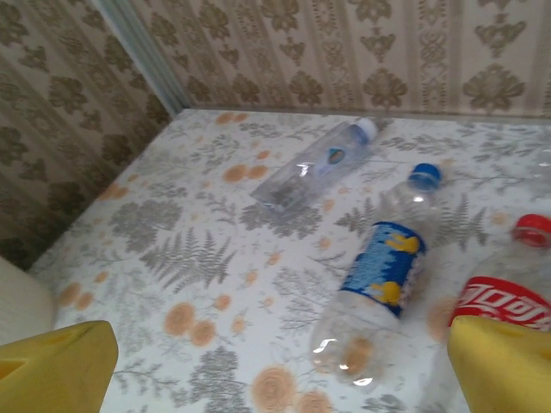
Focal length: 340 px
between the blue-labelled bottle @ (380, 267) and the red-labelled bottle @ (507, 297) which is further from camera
The blue-labelled bottle.

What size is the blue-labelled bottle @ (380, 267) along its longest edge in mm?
Around 232mm.

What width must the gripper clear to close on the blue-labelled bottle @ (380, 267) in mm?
Around 53mm.

